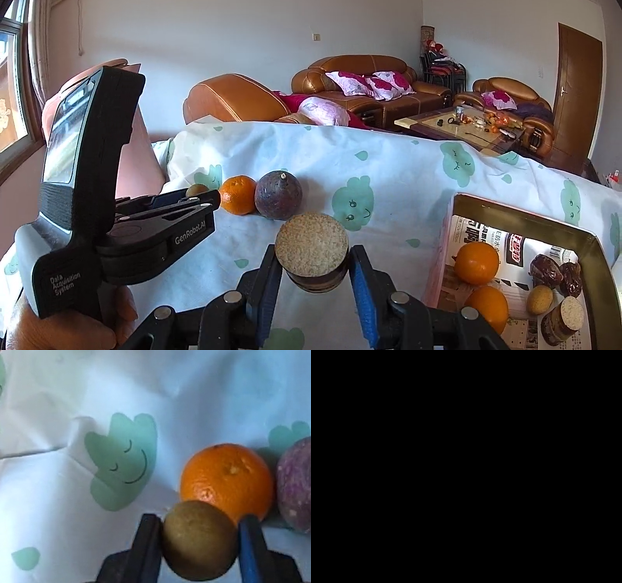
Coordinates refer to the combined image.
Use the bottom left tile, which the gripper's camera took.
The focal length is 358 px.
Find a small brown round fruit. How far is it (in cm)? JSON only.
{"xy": [201, 552], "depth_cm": 10.6}
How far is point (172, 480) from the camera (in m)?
0.200
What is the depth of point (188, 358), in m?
0.214
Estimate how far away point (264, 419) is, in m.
0.207
